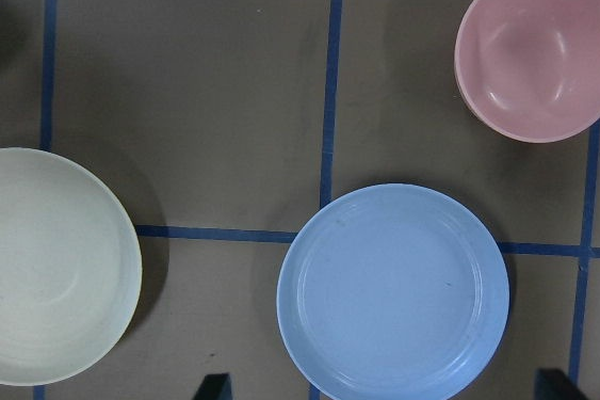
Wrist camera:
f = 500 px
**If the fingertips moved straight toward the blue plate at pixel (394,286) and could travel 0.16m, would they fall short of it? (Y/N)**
Y

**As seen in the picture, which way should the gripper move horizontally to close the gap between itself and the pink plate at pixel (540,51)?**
right

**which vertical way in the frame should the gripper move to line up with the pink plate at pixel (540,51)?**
up

